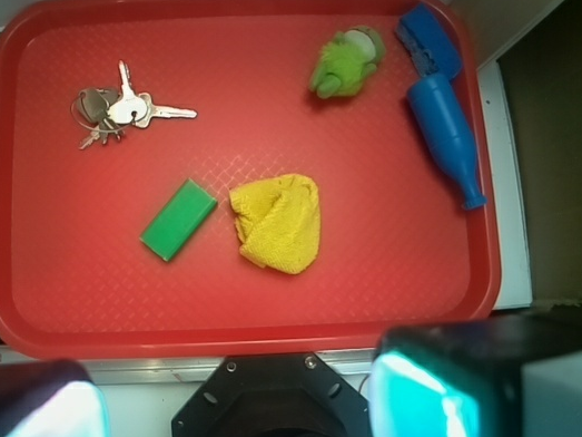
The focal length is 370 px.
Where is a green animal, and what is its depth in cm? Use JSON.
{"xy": [346, 64], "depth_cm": 27.9}
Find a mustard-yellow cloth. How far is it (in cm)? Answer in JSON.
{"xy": [279, 220], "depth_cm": 27.2}
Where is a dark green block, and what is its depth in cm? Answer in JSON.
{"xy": [179, 217], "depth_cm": 28.8}
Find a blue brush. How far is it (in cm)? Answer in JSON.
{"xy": [440, 46], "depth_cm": 29.3}
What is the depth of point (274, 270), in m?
0.299
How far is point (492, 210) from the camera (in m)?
0.289
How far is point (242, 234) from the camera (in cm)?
28.7
